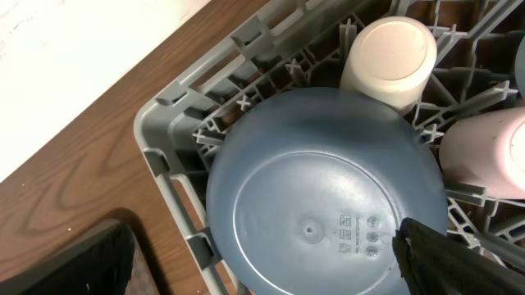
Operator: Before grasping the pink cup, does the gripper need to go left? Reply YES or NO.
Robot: NO.
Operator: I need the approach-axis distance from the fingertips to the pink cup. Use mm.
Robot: 92
